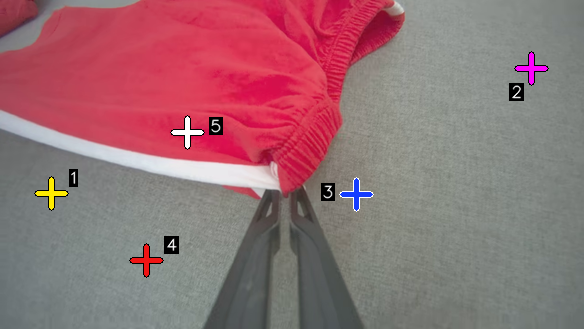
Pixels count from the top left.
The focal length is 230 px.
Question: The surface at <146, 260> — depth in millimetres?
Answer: Roughly 134mm

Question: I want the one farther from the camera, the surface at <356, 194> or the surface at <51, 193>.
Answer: The surface at <51, 193>

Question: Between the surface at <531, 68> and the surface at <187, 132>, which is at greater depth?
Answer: The surface at <531, 68>

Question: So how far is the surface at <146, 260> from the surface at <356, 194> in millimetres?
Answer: Roughly 132mm

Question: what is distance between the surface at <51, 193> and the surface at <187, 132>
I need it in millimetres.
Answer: Roughly 125mm

